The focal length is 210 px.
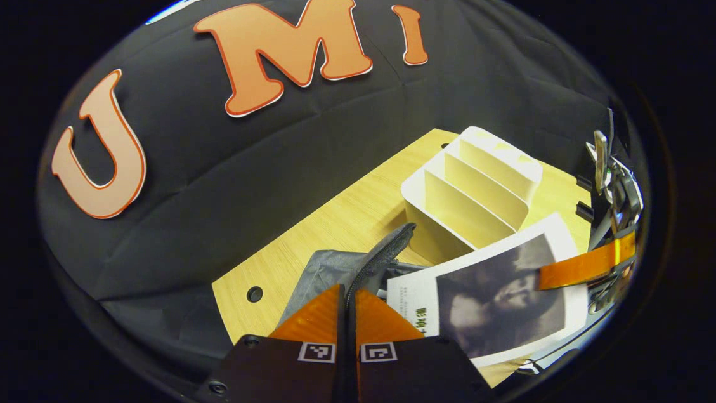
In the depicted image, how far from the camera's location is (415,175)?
0.39 metres

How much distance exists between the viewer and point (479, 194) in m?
0.43

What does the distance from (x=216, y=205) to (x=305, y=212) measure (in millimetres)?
283

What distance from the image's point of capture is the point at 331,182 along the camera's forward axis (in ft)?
2.01

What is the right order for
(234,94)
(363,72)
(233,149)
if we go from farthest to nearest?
(363,72)
(233,149)
(234,94)

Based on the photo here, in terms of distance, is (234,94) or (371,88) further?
(371,88)

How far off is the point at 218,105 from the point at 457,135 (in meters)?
0.91

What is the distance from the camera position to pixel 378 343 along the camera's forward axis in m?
0.07

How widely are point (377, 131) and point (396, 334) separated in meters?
0.63

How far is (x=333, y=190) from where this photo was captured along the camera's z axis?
643 millimetres

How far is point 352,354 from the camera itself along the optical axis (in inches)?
2.54

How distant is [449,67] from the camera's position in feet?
2.11

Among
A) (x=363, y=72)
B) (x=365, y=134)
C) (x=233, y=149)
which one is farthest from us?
(x=365, y=134)

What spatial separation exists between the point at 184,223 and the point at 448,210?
0.60 meters

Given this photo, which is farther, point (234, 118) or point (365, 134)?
point (365, 134)

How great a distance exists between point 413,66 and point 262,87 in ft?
1.70

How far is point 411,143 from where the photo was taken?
815 mm

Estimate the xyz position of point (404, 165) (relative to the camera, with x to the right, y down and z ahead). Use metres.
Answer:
(0.173, -0.150, 0.719)

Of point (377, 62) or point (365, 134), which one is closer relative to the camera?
point (377, 62)

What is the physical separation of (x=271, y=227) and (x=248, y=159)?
0.25m

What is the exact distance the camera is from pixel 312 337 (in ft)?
0.24

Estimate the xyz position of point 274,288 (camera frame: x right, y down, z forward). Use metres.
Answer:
(-0.214, 0.260, 0.455)

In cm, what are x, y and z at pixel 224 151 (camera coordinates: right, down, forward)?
(-26.0, -11.4, 32.5)
